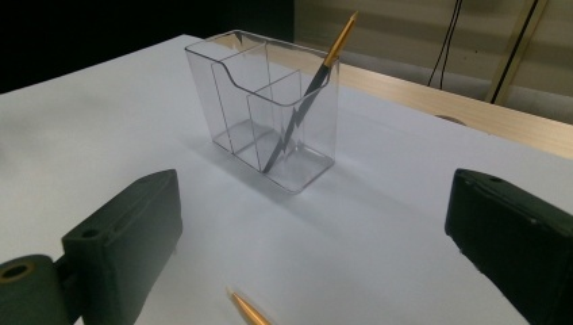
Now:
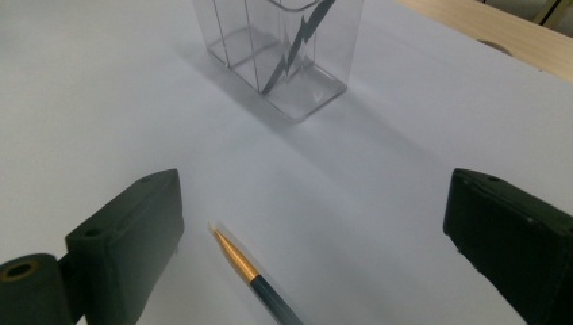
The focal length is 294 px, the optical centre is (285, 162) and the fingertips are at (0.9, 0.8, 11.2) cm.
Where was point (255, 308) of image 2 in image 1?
out of view
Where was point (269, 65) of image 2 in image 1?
[267, 149]
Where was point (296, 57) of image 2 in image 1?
[290, 140]
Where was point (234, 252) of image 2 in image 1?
[254, 314]
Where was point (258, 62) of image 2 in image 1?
[259, 147]
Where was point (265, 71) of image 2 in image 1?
[264, 154]
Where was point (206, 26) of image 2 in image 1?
[212, 122]
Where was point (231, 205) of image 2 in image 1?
[245, 270]
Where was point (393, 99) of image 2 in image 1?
[375, 167]
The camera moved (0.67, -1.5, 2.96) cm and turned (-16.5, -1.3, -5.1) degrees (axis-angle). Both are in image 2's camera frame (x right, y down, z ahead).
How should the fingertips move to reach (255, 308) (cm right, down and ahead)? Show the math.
Match in image 1: out of view, so can't triangulate
Depth: about 15.3 cm
Right of the camera = (x - centre x) * depth / focal length = (255 - 285) * 15.3 / 294 = -1.6 cm
Down from the camera = (y - centre y) * depth / focal length = (308 - 162) * 15.3 / 294 = 7.6 cm
From the fingertips = (right, down, depth) - fingertips = (-1.6, 7.6, 15.3) - (0.9, 0.8, 11.2) = (-2.5, 6.8, 4.1) cm
Between the fingers? no
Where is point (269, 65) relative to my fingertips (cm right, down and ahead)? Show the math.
Match in image 1: (267, 149)
Lens distortion: small, but there's too little parallax to triangulate reliably
Depth: about 19.6 cm
Right of the camera = (x - centre x) * depth / focal length = (269 - 285) * 19.6 / 294 = -1.1 cm
Down from the camera = (y - centre y) * depth / focal length = (65 - 162) * 19.6 / 294 = -6.5 cm
From the fingertips = (right, down, depth) - fingertips = (-1.1, -6.5, 19.6) - (0.9, 0.8, 11.2) = (-2.0, -7.3, 8.4) cm
Between the fingers? no
